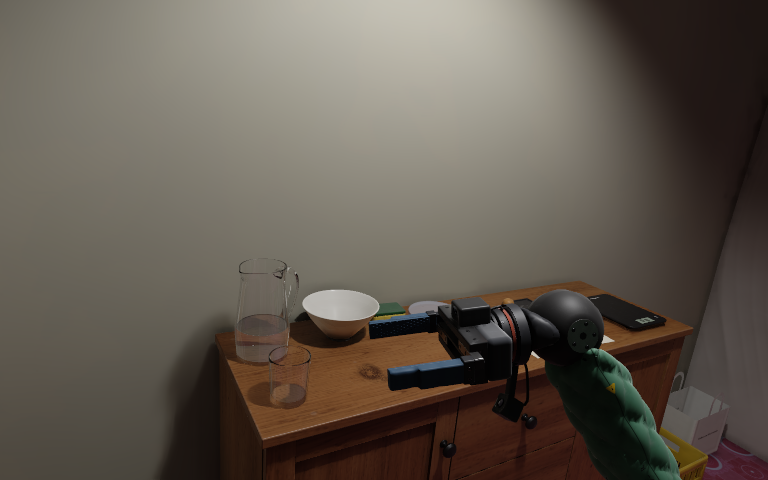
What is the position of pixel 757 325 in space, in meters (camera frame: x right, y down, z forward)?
(1.641, 0.376, 2.146)

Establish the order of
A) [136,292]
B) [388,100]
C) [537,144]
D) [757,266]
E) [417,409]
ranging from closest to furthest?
[417,409] < [136,292] < [388,100] < [537,144] < [757,266]

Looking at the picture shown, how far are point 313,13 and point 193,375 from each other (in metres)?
0.906

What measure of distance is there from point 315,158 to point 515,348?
31.76 inches

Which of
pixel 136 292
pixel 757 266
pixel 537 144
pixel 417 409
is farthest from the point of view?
pixel 757 266

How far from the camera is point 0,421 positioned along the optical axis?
1025 millimetres

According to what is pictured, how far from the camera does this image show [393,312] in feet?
4.304

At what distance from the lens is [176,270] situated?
1114mm

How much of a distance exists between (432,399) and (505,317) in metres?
0.526

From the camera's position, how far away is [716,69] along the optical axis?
74.45 inches

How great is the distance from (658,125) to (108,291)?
1861 millimetres

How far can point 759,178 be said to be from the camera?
212.2cm

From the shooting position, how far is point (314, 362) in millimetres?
1090

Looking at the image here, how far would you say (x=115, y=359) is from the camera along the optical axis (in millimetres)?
1103

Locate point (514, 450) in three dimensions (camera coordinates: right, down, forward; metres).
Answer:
(0.324, 0.522, 1.212)

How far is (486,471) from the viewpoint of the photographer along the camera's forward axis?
1.180 meters

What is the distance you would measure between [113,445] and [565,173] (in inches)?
59.73

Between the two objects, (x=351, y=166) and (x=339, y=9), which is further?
(x=351, y=166)

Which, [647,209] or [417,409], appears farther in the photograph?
[647,209]

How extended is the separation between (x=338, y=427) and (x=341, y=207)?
1.863 feet

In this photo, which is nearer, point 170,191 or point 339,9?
point 170,191

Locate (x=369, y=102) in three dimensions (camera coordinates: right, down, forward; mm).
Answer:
(-37, -346, 1231)

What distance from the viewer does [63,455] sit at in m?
1.105
